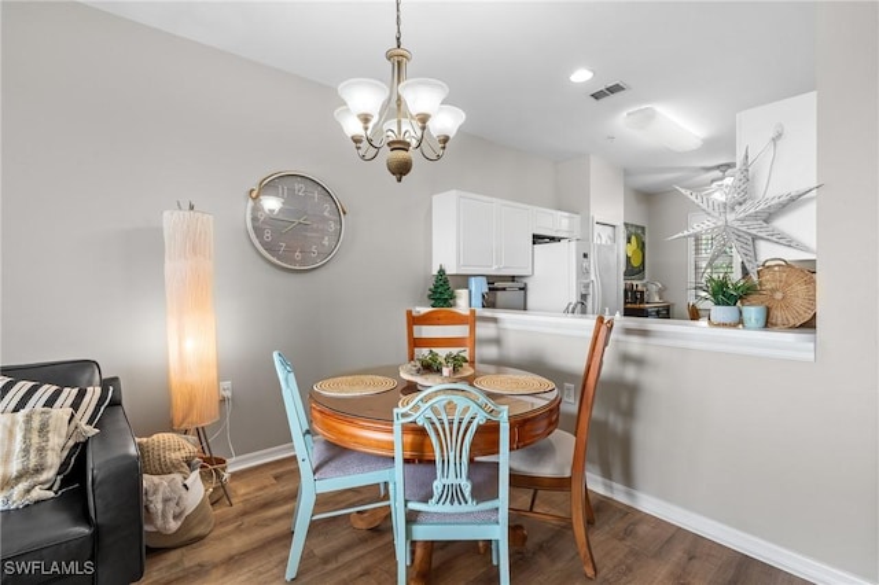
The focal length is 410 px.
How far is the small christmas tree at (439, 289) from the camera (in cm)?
354.9
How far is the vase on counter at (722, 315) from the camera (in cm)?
201.6
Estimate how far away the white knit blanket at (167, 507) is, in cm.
186.2
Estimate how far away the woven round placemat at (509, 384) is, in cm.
194.9
